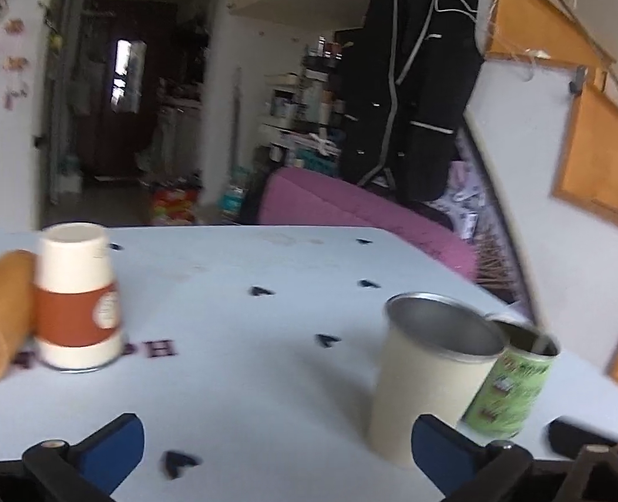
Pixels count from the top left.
### What's the camera's distance to the surface at (32, 228)? No need to be exact. Write numbers in words.
Seven feet.

### What's the camera's distance to the surface at (106, 64)? No need to be exact. Write numbers in words.
Twelve feet.

### What's the camera's distance to the surface at (214, 256)? No need to be exact. Write numbers in words.
Two feet.

### What's the camera's distance to the surface at (167, 420)? No need to be exact. Write numbers in words.
One foot.

### What's the camera's distance to the surface at (176, 221)? No need to be exact. Write numbers in words.
Nine feet.

